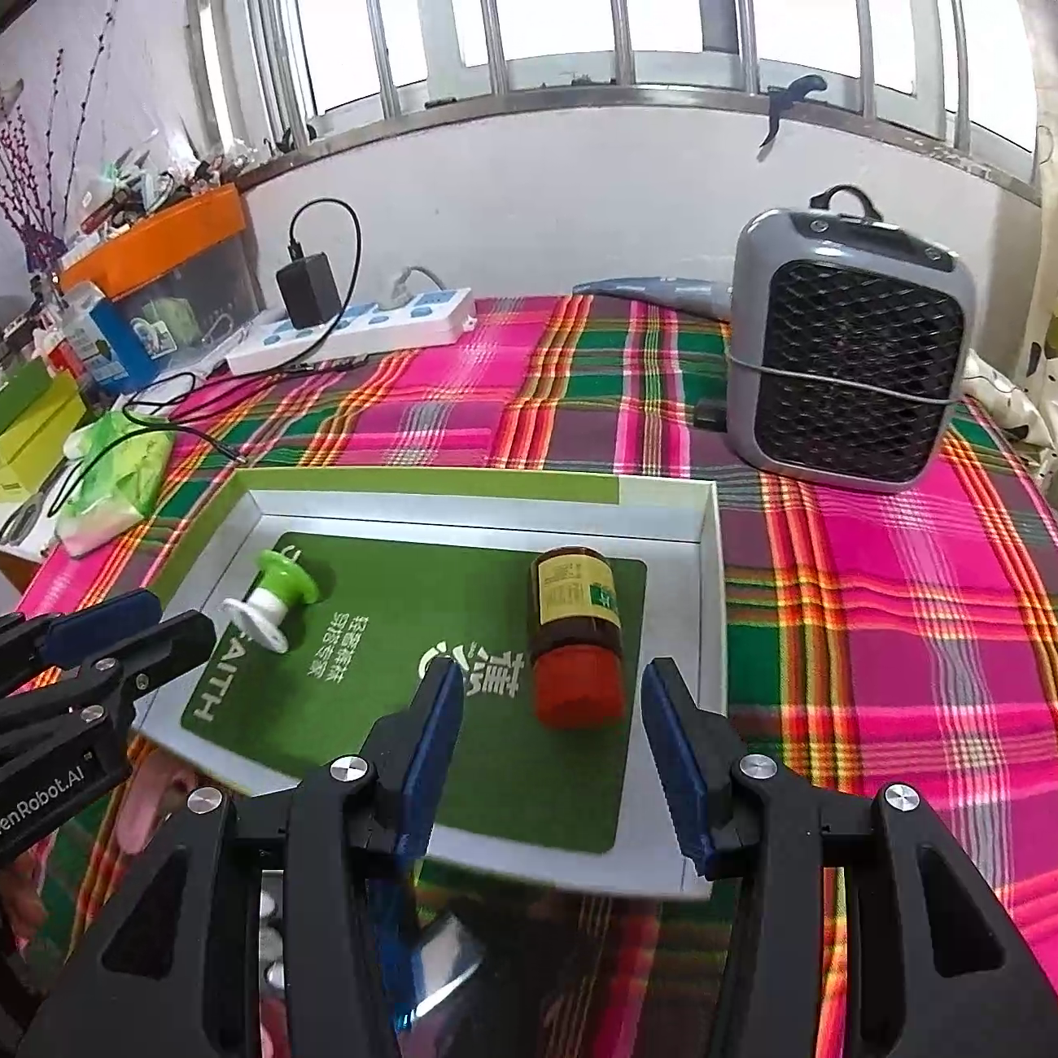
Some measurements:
Would a ruler show the brown bottle seen at (578, 627) as wider than 1.3 cm? yes
The brown bottle seen at (578, 627) length, in cm? around 6.1 cm
which one is more distant the brown bottle seen at (578, 627) or the plaid cloth seen at (918, 587) the plaid cloth
Where along the depth axis is the grey heater seen at (849, 351), counting from the camera, in cm? around 16.9 cm
